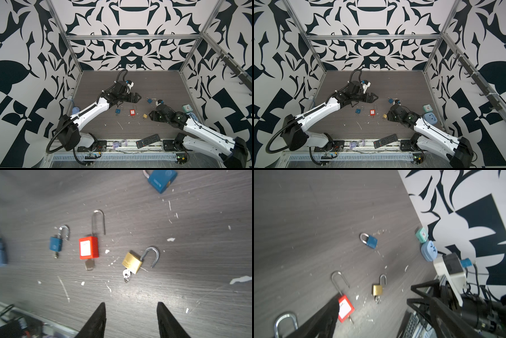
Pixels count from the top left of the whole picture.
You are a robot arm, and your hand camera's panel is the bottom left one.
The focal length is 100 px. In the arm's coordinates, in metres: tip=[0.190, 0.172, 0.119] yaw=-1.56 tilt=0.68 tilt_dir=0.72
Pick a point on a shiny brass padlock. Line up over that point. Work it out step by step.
Shiny brass padlock: pixel (131, 262)
Spot straight below the gripper: (156, 281)
Offset right in the picture ≈ -0.045 m
Offset up in the picture ≈ 0.032 m
Picture right, in the arm's axes = (cos(yaw), sin(yaw)) = (cos(-1.56), sin(-1.56)) = (0.011, -1.000)
Picture up, in the arm's axes = (-sin(yaw), cos(yaw)) = (1.000, 0.011)
Move = offset right × picture right + offset up × picture up = -0.045 × (0.011, -1.000) + 0.032 × (1.000, 0.011) = (0.032, 0.045) m
New position = tip + move = (0.190, 0.172) + (0.032, 0.045) = (0.222, 0.217) m
Length of the move = √(0.032² + 0.045²) = 0.055 m
Already lined up (within 0.02 m)? 0.055 ≥ 0.02, so no
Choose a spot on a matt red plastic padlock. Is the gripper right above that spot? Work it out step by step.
Matt red plastic padlock: pixel (88, 248)
Spot straight below the gripper: (156, 281)
Offset right in the picture ≈ -0.139 m
Offset up in the picture ≈ 0.061 m
Picture right, in the arm's axes = (cos(yaw), sin(yaw)) = (cos(-1.56), sin(-1.56)) = (0.011, -1.000)
Picture up, in the arm's axes = (-sin(yaw), cos(yaw)) = (1.000, 0.011)
Move = offset right × picture right + offset up × picture up = -0.139 × (0.011, -1.000) + 0.061 × (1.000, 0.011) = (0.059, 0.140) m
New position = tip + move = (0.190, 0.172) + (0.059, 0.140) = (0.249, 0.312) m
Length of the move = √(0.059² + 0.140²) = 0.152 m
Lined up (within 0.02 m)? 0.152 ≥ 0.02, so no
